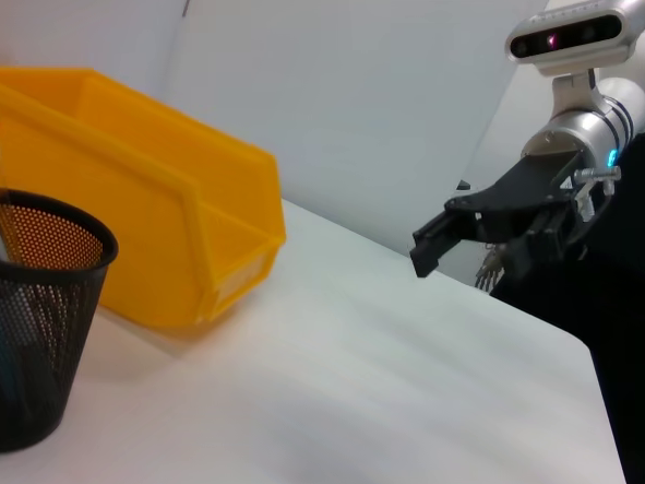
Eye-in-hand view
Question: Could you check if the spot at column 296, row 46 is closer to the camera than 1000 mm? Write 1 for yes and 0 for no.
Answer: 1

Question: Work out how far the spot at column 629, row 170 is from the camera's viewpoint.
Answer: ~970 mm

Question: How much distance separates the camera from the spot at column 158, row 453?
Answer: ~358 mm

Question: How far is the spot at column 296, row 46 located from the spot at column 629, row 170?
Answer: ~513 mm

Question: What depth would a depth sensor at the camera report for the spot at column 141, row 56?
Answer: ~776 mm

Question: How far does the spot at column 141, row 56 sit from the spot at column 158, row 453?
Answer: ~547 mm

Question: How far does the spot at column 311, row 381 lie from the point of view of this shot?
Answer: ~482 mm

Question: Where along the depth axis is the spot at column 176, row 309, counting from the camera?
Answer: ~438 mm

